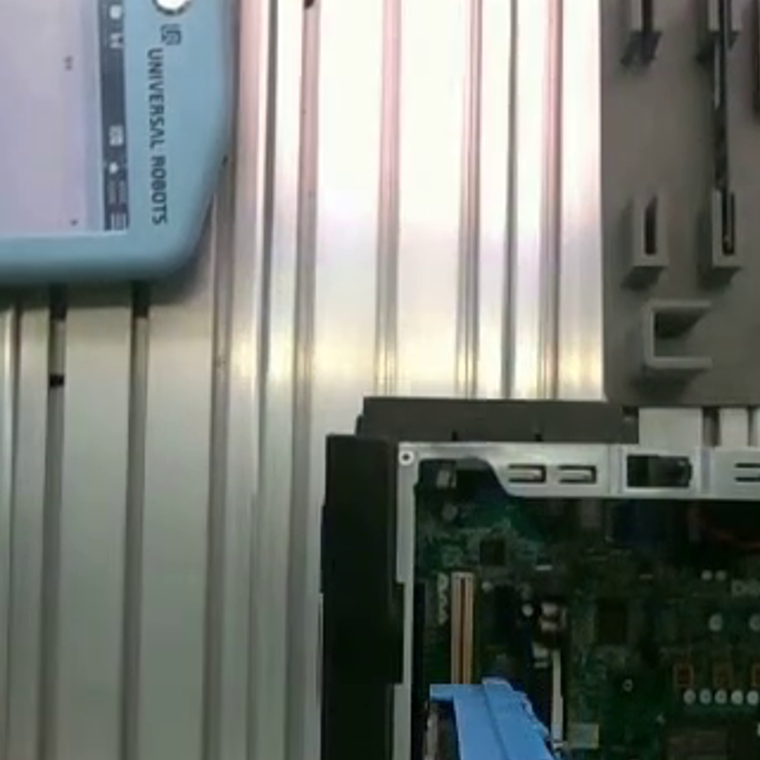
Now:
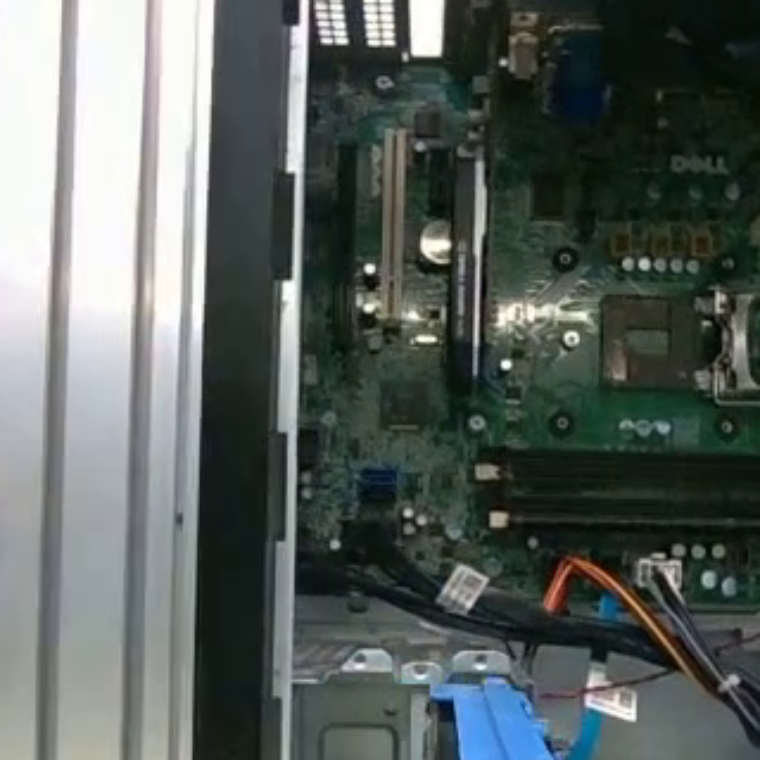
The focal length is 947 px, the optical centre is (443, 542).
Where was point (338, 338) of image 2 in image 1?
out of view
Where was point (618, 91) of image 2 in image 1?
[680, 516]
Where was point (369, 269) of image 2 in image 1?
hidden
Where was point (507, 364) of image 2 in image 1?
out of view
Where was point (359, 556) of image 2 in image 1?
out of view
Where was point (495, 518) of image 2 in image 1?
out of view
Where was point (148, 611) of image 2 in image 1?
out of view
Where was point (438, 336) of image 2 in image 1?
out of view
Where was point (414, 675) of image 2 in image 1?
out of view
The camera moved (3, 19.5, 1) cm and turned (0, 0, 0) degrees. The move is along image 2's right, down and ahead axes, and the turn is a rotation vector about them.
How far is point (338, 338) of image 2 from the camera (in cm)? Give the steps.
Same point in image 1: out of view, so can't triangulate
Estimated depth ≈ 42.1 cm
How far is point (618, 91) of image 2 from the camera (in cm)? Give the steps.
Same point in image 1: (680, 516)
Lens distortion: small
Corrected for the turn = (680, 516) rotated by (0, 0, 0) degrees = (680, 516)
Shift in y = 516 - 91 = 425 px
Pixels from centre = 516 - 542 = -26 px
Depth = (focal length * move down - pixels from centre * move ahead) / shift = (947 * 19.5 - (-26) * 1) / 425 = (18466.5 - (-26)) / 425 = 18492.5 / 425 = 43.5 cm
